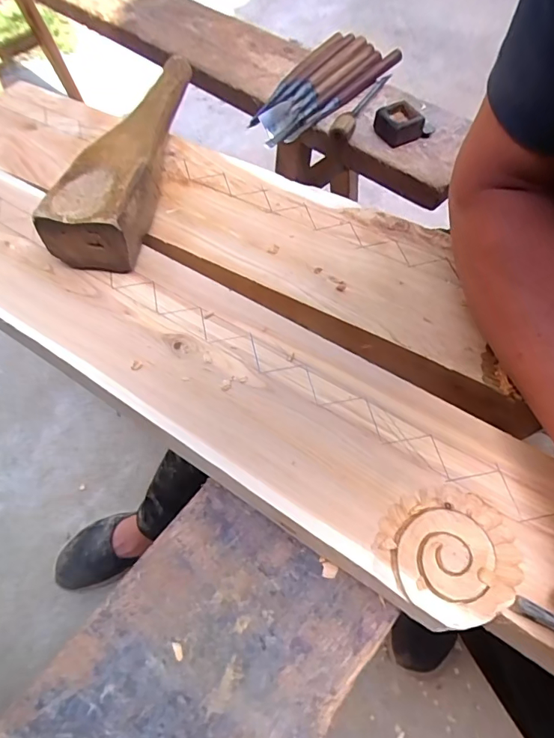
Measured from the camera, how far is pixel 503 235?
0.878ft

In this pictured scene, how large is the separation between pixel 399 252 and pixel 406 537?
21.8 centimetres

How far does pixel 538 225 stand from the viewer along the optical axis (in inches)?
10.32

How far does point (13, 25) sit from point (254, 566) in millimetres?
2207

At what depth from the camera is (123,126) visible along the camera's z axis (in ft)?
1.19

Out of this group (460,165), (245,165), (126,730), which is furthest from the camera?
(245,165)

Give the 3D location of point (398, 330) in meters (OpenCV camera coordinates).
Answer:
(0.088, -0.028, 0.317)

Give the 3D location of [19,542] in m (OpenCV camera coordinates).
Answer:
(-0.470, 0.317, 0.802)

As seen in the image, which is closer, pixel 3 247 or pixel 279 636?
pixel 279 636

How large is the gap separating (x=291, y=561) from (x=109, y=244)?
252 millimetres

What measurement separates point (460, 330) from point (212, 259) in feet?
0.65

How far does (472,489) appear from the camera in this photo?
0.26m

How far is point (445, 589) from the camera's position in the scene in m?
0.23

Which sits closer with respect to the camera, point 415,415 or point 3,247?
point 415,415

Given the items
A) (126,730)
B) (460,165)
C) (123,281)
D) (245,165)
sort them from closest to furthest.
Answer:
(126,730) < (460,165) < (123,281) < (245,165)

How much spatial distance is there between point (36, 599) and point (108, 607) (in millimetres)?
624

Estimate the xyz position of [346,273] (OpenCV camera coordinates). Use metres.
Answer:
(0.055, -0.074, 0.342)

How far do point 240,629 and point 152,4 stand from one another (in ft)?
3.21

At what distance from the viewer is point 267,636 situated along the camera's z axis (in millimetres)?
268

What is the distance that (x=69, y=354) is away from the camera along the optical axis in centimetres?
30.3

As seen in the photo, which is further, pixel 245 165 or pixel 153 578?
pixel 245 165

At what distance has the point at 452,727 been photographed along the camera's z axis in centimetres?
66.2

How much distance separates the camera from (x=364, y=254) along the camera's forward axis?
1.157 ft
